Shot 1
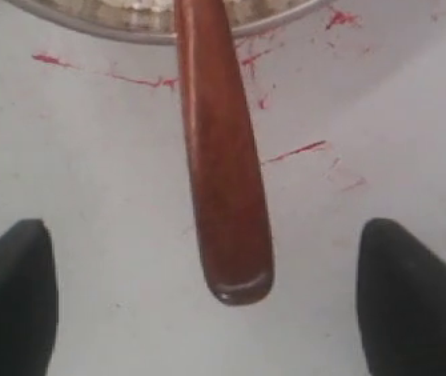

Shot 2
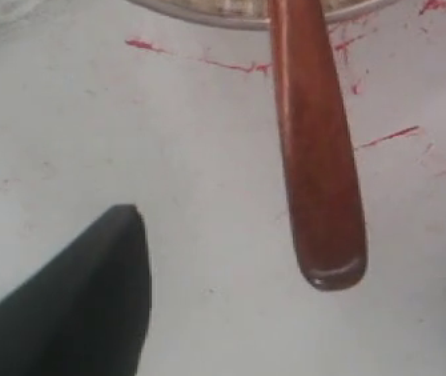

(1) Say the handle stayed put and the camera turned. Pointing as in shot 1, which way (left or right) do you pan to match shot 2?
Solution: left
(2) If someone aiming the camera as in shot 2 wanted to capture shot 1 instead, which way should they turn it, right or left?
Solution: right
